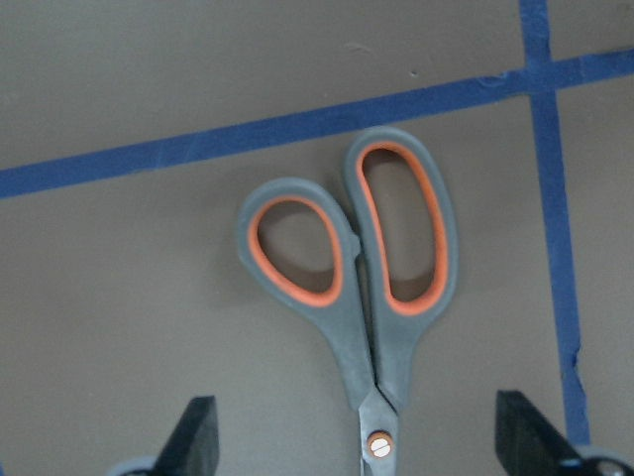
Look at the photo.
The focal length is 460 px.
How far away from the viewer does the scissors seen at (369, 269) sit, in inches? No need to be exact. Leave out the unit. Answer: 7
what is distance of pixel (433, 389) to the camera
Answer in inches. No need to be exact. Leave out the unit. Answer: 7
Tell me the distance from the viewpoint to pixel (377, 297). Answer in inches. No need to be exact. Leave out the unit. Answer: 7
